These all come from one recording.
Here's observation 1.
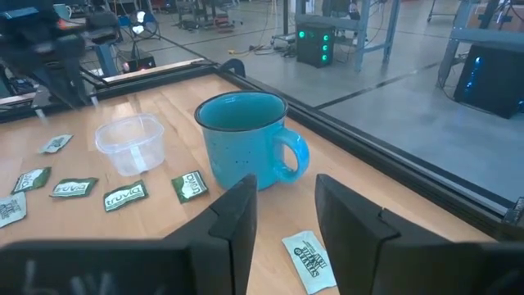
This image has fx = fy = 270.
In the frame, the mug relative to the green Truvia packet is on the right.
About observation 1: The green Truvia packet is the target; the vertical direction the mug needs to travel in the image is down.
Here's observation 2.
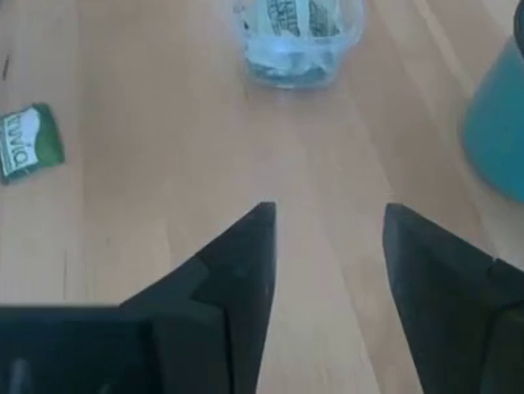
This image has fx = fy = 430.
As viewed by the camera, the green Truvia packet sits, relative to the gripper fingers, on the left.
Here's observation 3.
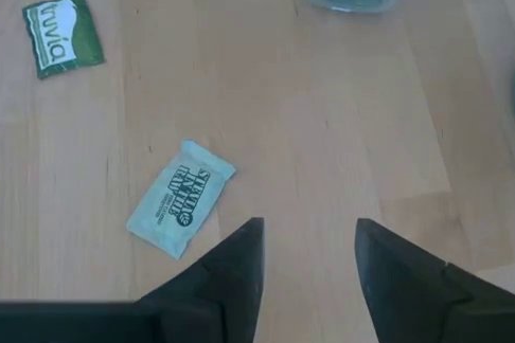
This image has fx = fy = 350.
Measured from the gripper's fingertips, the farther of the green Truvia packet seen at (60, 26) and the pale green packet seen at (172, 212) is the green Truvia packet.
